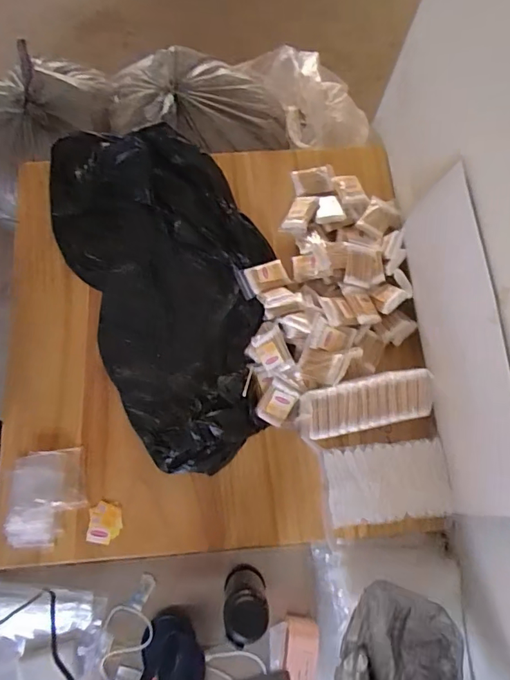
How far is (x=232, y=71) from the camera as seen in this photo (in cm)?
123.7

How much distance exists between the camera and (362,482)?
77.5 centimetres

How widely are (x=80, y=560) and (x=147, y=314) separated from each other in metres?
0.442

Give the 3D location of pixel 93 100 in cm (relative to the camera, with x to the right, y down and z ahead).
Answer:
(-41.9, -62.1, 127.5)

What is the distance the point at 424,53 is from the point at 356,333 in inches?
23.83

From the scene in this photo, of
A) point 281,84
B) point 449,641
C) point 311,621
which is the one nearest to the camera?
point 449,641

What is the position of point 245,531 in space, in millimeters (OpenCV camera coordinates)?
(-16, 324, 831)

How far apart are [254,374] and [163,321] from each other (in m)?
0.210

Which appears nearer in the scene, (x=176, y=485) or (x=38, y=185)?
(x=176, y=485)

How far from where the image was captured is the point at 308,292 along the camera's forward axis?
3.040 ft

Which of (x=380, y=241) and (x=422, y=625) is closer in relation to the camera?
(x=422, y=625)

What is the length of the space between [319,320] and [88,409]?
0.448 metres

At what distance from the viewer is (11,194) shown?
50.92 inches

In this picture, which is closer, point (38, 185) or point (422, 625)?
point (422, 625)

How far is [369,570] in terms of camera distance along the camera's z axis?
2.678 ft

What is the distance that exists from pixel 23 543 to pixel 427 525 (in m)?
0.673

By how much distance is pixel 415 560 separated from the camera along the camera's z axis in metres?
0.819

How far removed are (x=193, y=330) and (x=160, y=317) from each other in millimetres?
70

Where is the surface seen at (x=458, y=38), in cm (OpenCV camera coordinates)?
(39.8, -59.0, 96.3)

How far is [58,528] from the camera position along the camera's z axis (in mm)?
808

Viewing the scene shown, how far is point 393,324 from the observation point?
2.917 feet

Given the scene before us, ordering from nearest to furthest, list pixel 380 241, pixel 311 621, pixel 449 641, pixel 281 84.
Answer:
pixel 449 641
pixel 311 621
pixel 380 241
pixel 281 84

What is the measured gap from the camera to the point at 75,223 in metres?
0.976
